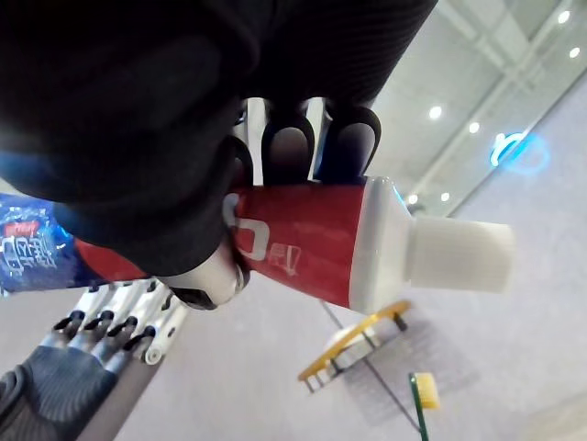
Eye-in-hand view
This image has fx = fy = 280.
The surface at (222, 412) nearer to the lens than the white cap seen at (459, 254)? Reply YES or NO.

NO.

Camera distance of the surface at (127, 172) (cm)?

Estimated at 5.1 cm.

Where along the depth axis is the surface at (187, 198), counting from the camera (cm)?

Approximately 6.4 cm.

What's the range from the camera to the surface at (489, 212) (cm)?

43.7 cm from the camera.

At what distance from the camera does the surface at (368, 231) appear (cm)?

Around 7.1 cm.

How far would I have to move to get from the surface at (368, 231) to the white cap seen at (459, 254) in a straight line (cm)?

Straight line: 3.1 cm.

